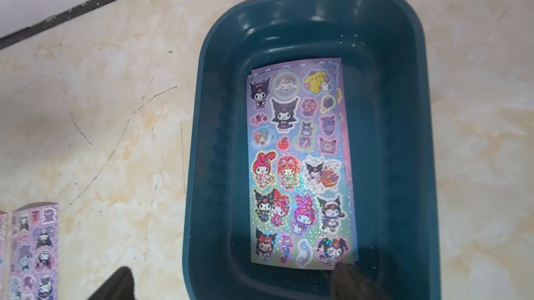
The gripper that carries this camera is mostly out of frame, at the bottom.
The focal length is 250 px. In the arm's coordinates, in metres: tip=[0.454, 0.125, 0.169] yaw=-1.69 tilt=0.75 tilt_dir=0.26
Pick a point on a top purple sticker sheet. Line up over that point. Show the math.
Top purple sticker sheet: pixel (300, 161)
Spot straight below the gripper: (288, 233)
Offset right in the image ≈ 0.014 m
Offset up in the image ≈ 0.059 m
Image right, in the arm's axes = (cos(yaw), sin(yaw)) = (cos(-1.69), sin(-1.69)) = (-0.119, -0.993)
Image up, in the arm's axes = (-sin(yaw), cos(yaw)) = (0.993, -0.119)
Move = offset right * image right + offset up * image up = 0.014 * (-0.119, -0.993) + 0.059 * (0.993, -0.119) = (0.057, -0.021) m
New position = tip + move = (0.454, 0.125) + (0.057, -0.021) = (0.511, 0.104) m
Length of the move = sqrt(0.057^2 + (-0.021)^2) = 0.061 m
Lined up already (within 0.02 m)? 0.061 >= 0.02, so no
